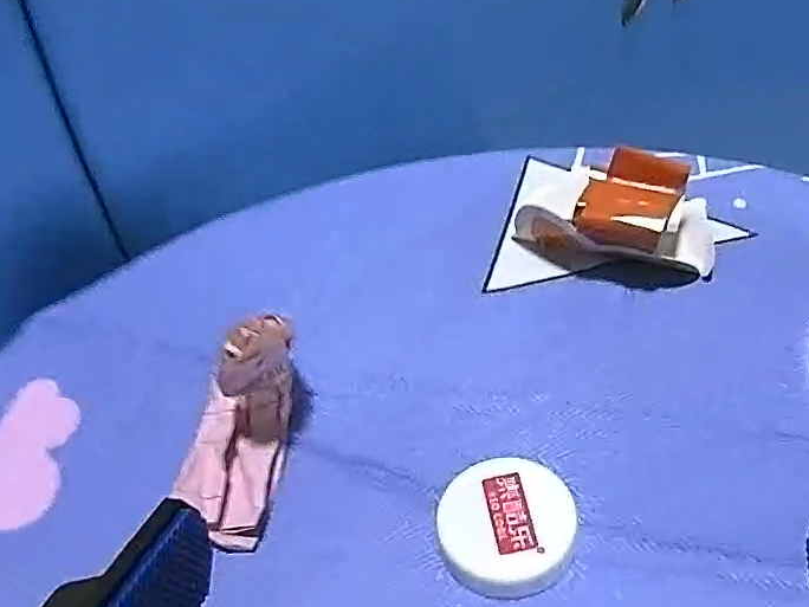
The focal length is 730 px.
- Direction check: does moving the white round lid to the crumpled pink wrapper mean going left or right in the image?
= left
- hey, in this photo is the torn orange-and-white carton at (629, 219) on the left or right side of the crumpled pink wrapper?
= right
- Is the white round lid less than 0.023 m in width?
= no
- Looking from the white round lid in the image, is the torn orange-and-white carton at (629, 219) up or down?
= up
- When the crumpled pink wrapper is moved to the torn orange-and-white carton at (629, 219), is the motion up or down in the image?
= up
